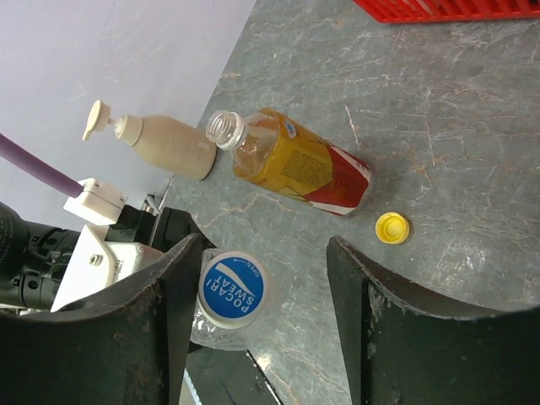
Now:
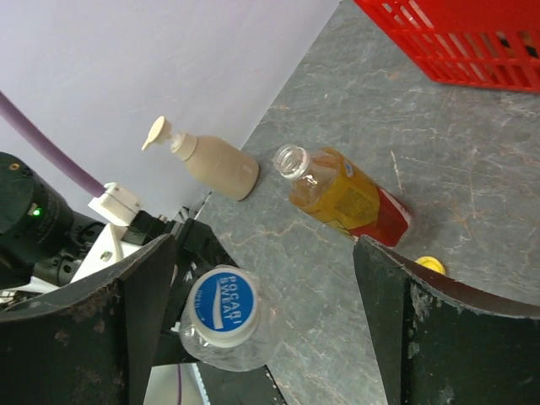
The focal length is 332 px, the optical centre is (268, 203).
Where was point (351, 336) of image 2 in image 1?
[323, 305]
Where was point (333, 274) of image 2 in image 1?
[300, 244]
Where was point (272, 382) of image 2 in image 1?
[253, 361]
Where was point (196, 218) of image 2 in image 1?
[162, 204]
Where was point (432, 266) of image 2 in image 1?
[396, 222]
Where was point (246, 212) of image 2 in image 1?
[209, 191]
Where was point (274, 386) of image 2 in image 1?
[255, 365]
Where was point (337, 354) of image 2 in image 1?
[311, 325]
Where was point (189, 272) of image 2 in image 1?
hidden
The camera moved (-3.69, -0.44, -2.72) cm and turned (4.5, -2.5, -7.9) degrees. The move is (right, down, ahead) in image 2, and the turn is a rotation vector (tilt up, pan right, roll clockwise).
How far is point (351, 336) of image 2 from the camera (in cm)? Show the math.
Same point in image 1: (323, 305)
Lens distortion: small
Corrected for the turn = (323, 305) rotated by (-4.5, 2.5, 7.9) degrees = (323, 343)
Shift in x = 323 − 351 = -28 px
Pixels from centre = 323 − 268 = 55 px
Depth = (focal length × move right − pixels from centre × move ahead) / shift = (332 × (-3.69) − 55 × (-2.72)) / (-28) = (-1225.08 − (-149.6)) / (-28) = -1075.48 / (-28) = 38.4 cm
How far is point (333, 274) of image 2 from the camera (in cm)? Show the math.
Same point in image 1: (300, 244)
Lens distortion: small
Corrected for the turn = (300, 244) rotated by (-4.5, 2.5, 7.9) degrees = (307, 276)
Shift in x = 307 − 333 = -26 px
Pixels from centre = 307 − 268 = 39 px
Depth = (focal length × move right − pixels from centre × move ahead) / shift = (332 × (-3.69) − 39 × (-2.72)) / (-26) = (-1225.08 − (-106.08)) / (-26) = -1119 / (-26) = 43.0 cm
